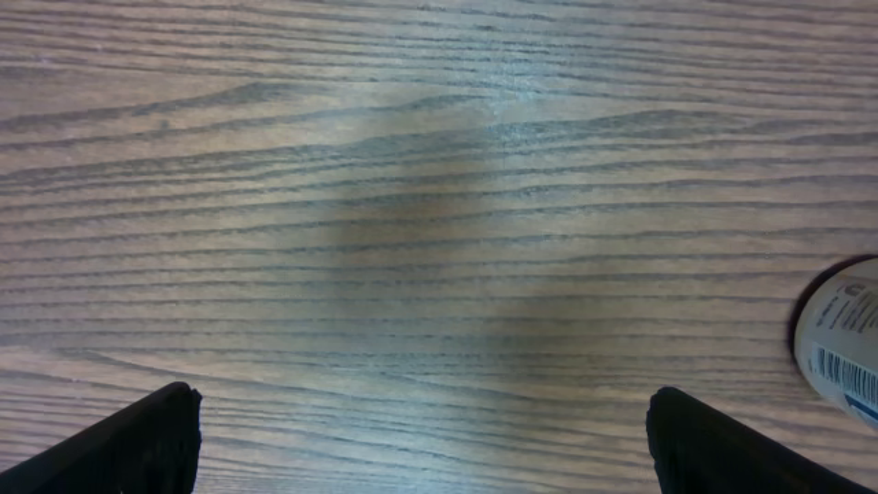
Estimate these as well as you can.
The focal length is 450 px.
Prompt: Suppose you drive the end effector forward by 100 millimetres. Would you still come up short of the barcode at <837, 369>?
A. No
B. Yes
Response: A

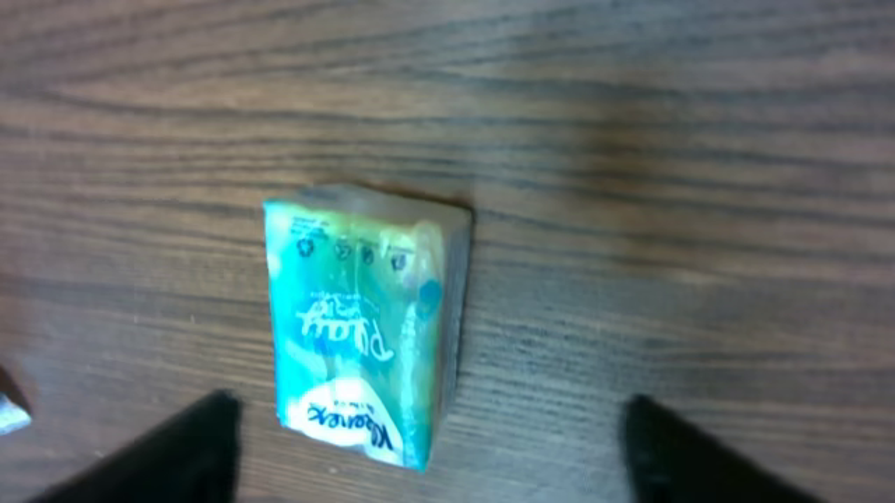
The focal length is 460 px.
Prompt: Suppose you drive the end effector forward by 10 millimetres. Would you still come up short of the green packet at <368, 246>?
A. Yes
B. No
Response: A

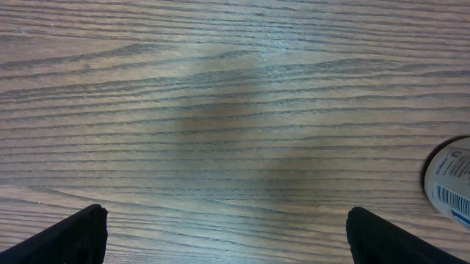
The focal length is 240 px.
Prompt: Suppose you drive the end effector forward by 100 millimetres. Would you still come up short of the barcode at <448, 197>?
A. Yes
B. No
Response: B

